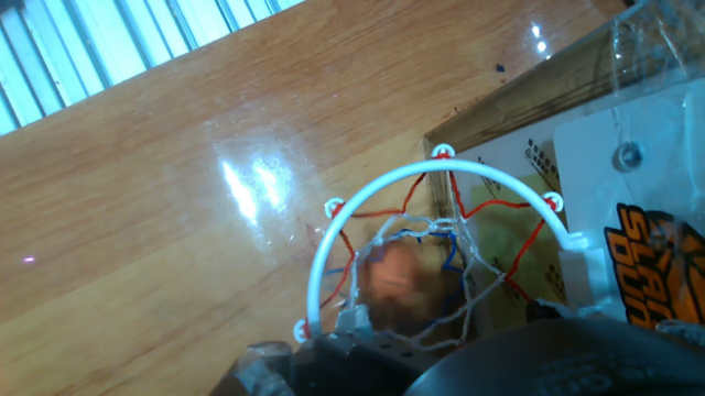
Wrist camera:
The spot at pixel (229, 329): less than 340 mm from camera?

no

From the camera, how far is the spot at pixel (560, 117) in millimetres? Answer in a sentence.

The spot at pixel (560, 117) has a depth from the camera of 287 mm.

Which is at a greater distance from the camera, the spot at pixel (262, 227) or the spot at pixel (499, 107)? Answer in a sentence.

From the camera's viewpoint, the farther of the spot at pixel (262, 227) and the spot at pixel (499, 107) is the spot at pixel (262, 227).

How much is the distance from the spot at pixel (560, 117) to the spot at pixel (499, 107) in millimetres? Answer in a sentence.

The actual distance between the spot at pixel (560, 117) and the spot at pixel (499, 107) is close to 64 mm.

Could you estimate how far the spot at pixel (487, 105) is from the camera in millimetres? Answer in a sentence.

The distance between the lens and the spot at pixel (487, 105) is 358 mm.

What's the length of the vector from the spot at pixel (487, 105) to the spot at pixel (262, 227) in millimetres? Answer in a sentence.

Measured point to point, the spot at pixel (487, 105) and the spot at pixel (262, 227) are 251 mm apart.

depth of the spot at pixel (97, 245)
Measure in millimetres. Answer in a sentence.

Looking through the camera, the spot at pixel (97, 245) is about 483 mm away.

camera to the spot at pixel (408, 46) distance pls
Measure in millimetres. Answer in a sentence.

The spot at pixel (408, 46) has a depth from the camera of 512 mm.

